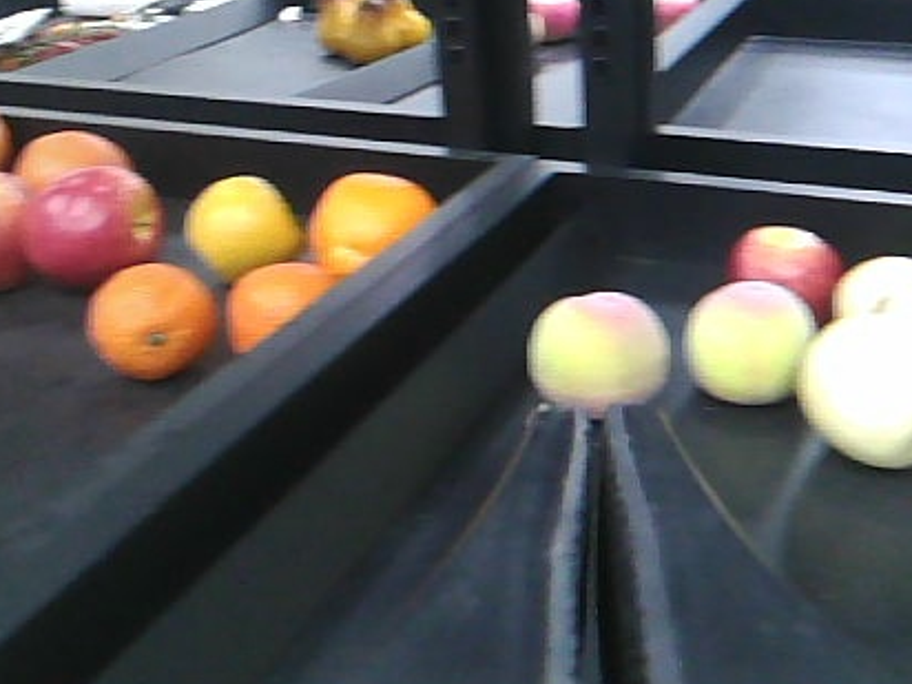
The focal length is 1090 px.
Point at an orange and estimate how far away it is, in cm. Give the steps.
Location: (153, 315)
Endpoints: (109, 277), (194, 362)
Size in pixels = √((194 − 109)² + (362 − 277)²) = 120 px
True size ≈ 7.6 cm
Depth = focal length × true size / size in pixels = 1090 × 7.6 / 120 = 69.0 cm
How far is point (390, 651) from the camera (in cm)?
7.2
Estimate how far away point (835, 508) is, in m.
0.581
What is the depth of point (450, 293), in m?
0.725
